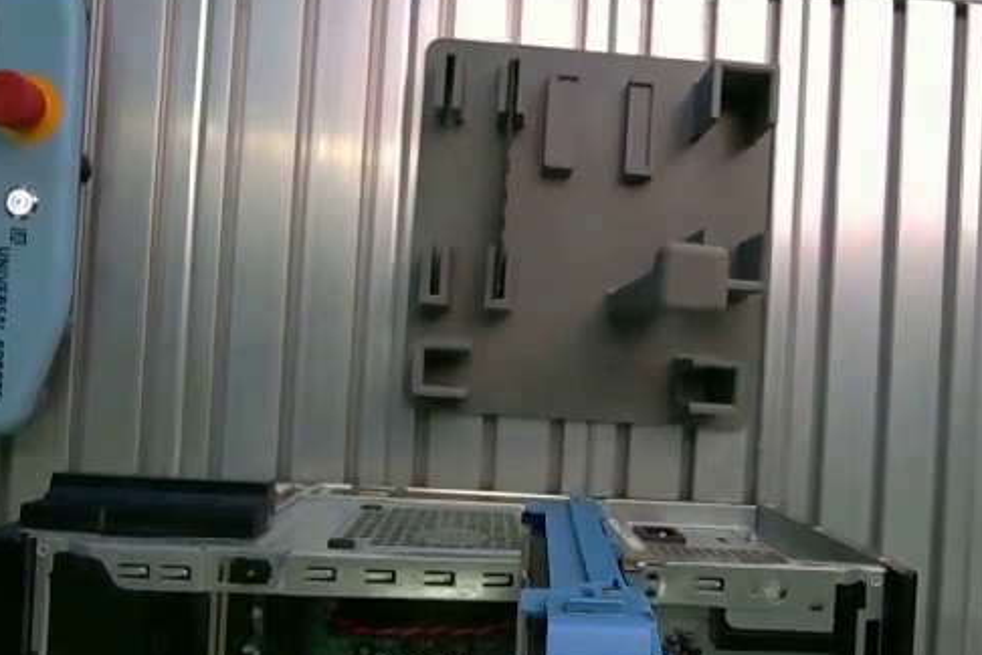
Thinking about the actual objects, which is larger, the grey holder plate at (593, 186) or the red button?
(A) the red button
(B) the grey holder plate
(B)

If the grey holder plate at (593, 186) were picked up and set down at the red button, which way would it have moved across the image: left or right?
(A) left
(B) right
(A)

